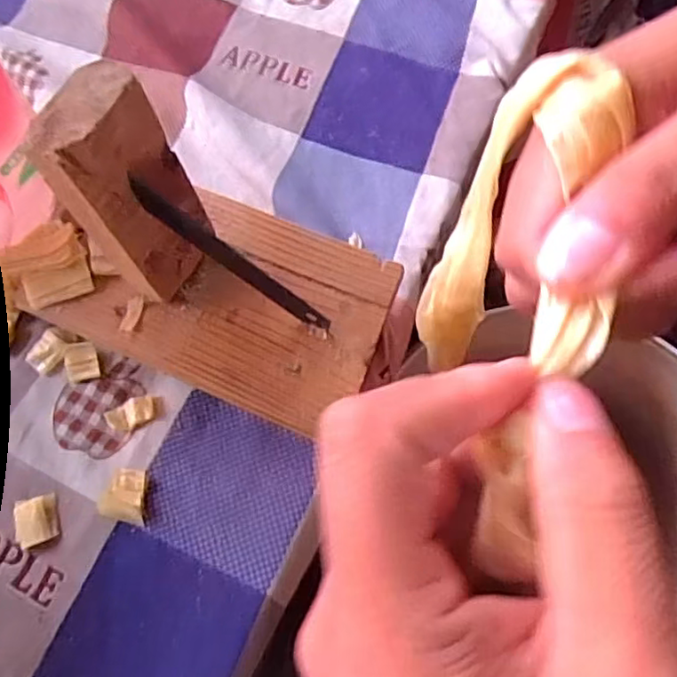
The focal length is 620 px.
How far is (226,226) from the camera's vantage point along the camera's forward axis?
0.964 ft

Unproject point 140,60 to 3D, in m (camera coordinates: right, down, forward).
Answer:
(-0.121, -0.170, 0.381)

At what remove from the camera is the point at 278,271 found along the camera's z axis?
28.4 cm

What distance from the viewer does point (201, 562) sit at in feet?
0.89

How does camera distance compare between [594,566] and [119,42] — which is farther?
[119,42]

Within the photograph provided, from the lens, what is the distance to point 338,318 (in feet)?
0.90

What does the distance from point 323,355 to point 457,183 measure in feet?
0.45

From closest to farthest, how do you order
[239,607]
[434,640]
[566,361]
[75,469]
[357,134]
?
[434,640] → [566,361] → [239,607] → [75,469] → [357,134]

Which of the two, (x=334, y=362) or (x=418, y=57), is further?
(x=418, y=57)

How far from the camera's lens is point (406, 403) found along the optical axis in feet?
0.39

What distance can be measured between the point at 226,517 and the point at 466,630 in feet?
0.61

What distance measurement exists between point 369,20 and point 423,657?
0.38 m

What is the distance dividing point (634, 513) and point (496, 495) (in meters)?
0.03

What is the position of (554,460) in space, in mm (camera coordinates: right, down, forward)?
(42, 24, 120)

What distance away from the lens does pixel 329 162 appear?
1.157 ft

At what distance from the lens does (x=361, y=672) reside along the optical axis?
0.11 metres

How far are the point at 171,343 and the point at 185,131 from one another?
15.6cm

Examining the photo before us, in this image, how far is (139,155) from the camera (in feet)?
0.73

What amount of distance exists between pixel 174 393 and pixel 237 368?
0.05 m

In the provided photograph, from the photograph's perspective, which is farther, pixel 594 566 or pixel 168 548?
pixel 168 548

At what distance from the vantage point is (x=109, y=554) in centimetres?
27.2

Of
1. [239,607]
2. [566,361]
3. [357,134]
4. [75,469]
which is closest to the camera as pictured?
[566,361]

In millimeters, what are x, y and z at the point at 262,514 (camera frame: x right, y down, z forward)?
(-34, 78, 277)
